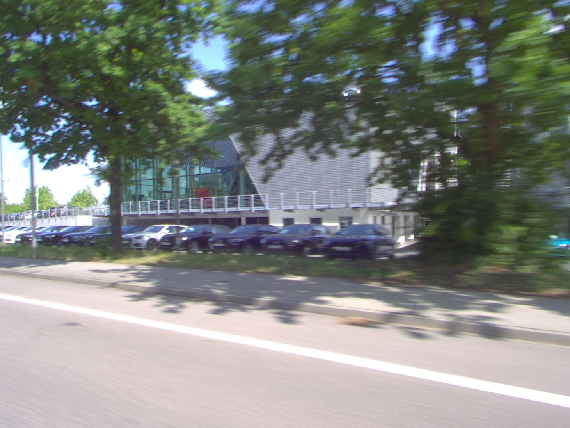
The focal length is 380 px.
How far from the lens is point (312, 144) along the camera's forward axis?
7829mm

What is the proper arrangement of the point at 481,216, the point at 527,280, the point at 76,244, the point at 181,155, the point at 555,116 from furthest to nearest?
1. the point at 76,244
2. the point at 181,155
3. the point at 481,216
4. the point at 527,280
5. the point at 555,116

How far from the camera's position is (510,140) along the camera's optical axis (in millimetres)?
10790

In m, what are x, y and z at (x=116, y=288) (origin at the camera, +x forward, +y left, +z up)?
(9.07, 4.11, -1.76)

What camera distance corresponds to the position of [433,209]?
9.49 m

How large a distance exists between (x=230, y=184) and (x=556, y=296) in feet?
162

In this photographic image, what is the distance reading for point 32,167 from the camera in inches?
596

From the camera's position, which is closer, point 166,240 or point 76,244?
point 166,240

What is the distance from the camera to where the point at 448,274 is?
28.1 feet

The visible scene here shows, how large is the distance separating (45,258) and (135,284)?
8.19 meters

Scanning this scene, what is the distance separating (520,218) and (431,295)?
115 inches

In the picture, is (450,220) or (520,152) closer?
(450,220)

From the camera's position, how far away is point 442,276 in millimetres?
8576

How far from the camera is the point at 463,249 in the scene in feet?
30.1

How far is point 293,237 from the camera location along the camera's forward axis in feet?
47.0

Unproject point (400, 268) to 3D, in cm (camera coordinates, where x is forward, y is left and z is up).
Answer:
(943, -278, -126)

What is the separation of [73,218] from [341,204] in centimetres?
3536

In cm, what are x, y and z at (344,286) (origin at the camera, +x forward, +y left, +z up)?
(823, -125, -149)

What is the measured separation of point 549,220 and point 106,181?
14336 mm

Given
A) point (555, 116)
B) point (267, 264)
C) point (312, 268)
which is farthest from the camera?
point (267, 264)

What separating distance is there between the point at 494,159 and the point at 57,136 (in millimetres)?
15051

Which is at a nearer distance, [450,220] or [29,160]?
[450,220]

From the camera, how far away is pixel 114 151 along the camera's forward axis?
498 inches
